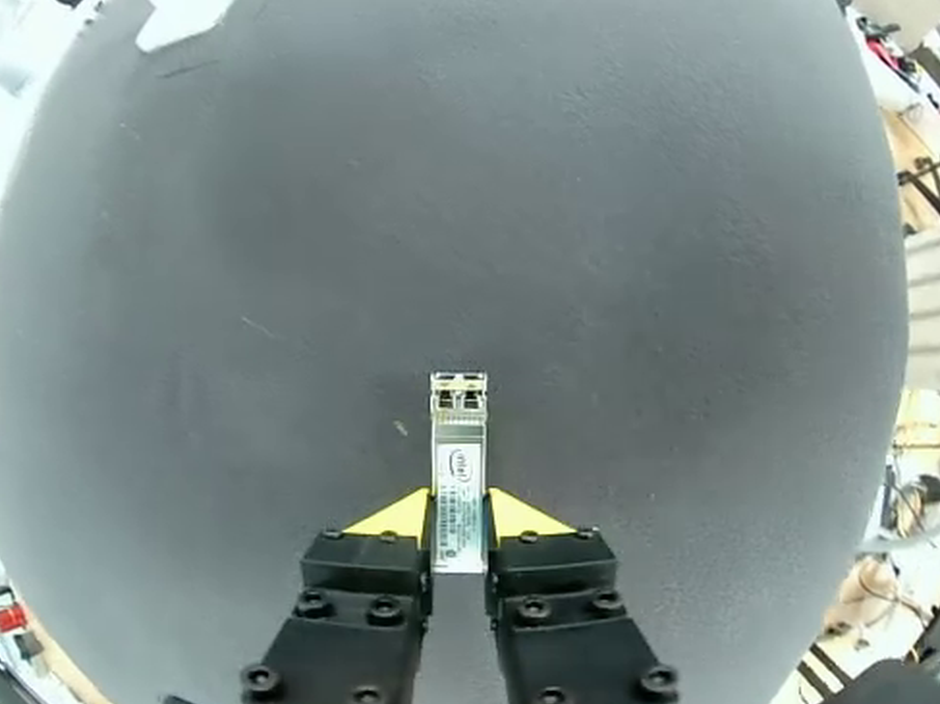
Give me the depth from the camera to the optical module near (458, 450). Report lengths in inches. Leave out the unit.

4.1

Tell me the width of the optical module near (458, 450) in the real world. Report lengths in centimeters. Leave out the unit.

1.4

